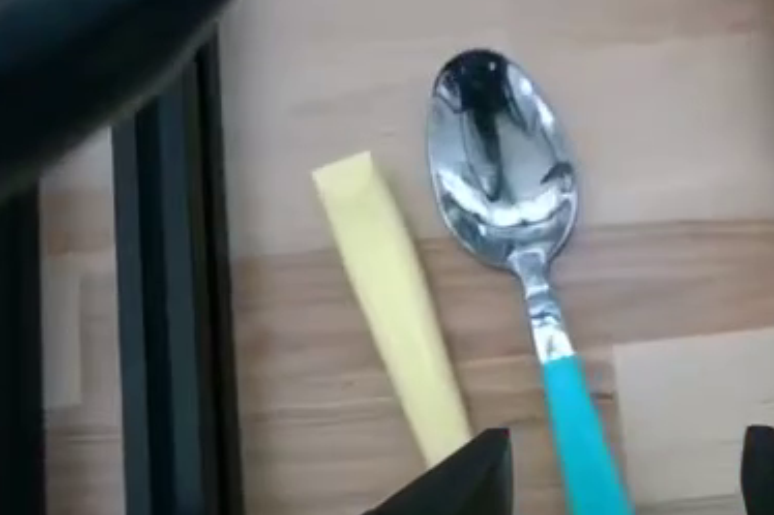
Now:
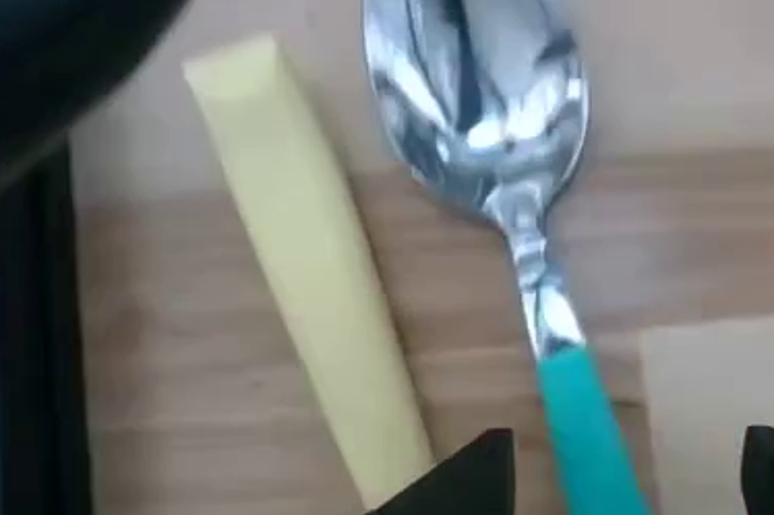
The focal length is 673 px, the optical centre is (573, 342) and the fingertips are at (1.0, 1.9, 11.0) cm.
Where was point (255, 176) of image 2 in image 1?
[357, 244]
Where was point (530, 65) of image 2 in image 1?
[539, 181]
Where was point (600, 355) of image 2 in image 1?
[585, 363]
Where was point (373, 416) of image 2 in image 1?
[432, 404]
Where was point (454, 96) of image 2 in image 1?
[488, 189]
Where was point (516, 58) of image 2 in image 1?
[530, 176]
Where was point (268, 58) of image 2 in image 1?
[366, 168]
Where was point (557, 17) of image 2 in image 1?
[559, 154]
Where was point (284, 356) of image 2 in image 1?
[372, 363]
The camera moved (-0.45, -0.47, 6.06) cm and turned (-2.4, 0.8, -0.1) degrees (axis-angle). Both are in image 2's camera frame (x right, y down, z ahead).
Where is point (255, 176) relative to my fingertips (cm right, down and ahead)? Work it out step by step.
Match in image 1: (357, 244)
Lens distortion: small
With the camera's turn undone = (357, 244) rotated by (2.4, -0.8, 0.1) degrees = (345, 214)
Disparity in x = 345 - 255 = 90 px
Pixels from centre = 345 - 573 = -228 px
Depth = (focal length * move right - pixels from centre * move ahead) / disparity = (673 * (-0.45) - (-228) * 6.06) / 90 = (-302.85 - (-1381.68)) / 90 = 1078.83 / 90 = 12.0 cm
Right of the camera = (x - centre x) * depth / focal length = (255 - 573) * 12.0 / 673 = -5.7 cm
Down from the camera = (y - centre y) * depth / focal length = (176 - 342) * 12.0 / 673 = -3.0 cm
From the fingertips = (right, down, depth) - fingertips = (-5.7, -3.0, 12.0) - (1.0, 1.9, 11.0) = (-6.7, -4.9, 1.0) cm
If I closed now, would that point be between the fingertips? no
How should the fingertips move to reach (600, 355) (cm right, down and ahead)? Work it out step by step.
Match in image 1: (585, 363)
Lens distortion: small
With the camera's turn undone = (585, 363) rotated by (2.4, -0.8, 0.1) degrees = (576, 335)
Disparity in x = 576 - 600 = -24 px
Pixels from centre = 576 - 573 = 3 px
Depth = (focal length * move right - pixels from centre * move ahead) / disparity = (673 * (-0.45) - 3 * 6.06) / (-24) = (-302.85 - 18.18) / (-24) = -321.03 / (-24) = 13.4 cm
Right of the camera = (x - centre x) * depth / focal length = (600 - 573) * 13.4 / 673 = 0.5 cm
Down from the camera = (y - centre y) * depth / focal length = (355 - 342) * 13.4 / 673 = 0.3 cm
From the fingertips = (right, down, depth) - fingertips = (0.5, 0.3, 13.4) - (1.0, 1.9, 11.0) = (-0.5, -1.6, 2.4) cm
If I closed now, would that point be between the fingertips? no
